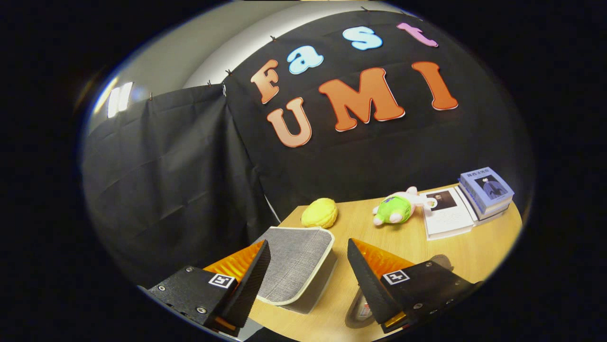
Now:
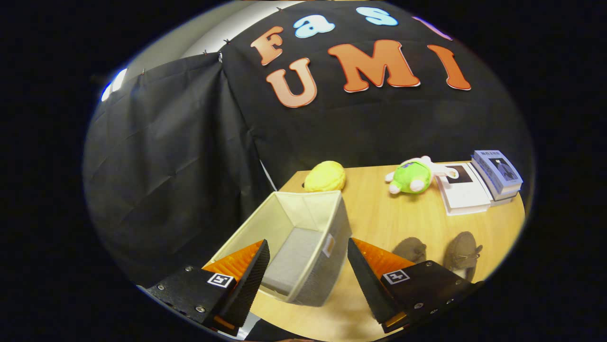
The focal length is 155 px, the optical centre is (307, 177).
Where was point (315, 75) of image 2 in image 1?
[309, 115]
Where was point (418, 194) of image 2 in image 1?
[402, 224]
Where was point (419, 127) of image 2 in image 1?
[407, 157]
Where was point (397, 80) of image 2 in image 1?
[382, 113]
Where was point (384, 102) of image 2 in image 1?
[372, 137]
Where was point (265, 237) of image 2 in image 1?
hidden
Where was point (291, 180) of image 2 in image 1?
[292, 214]
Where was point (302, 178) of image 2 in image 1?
[300, 213]
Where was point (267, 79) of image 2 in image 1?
[268, 118]
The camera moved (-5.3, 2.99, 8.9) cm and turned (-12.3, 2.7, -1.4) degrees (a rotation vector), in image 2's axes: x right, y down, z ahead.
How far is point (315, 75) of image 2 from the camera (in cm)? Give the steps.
Same point in image 1: (309, 115)
Lens distortion: too large to triangulate
Depth ≈ 61.3 cm
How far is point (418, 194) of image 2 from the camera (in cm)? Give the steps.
Same point in image 1: (402, 224)
Lens distortion: too large to triangulate
Depth ≈ 41.4 cm
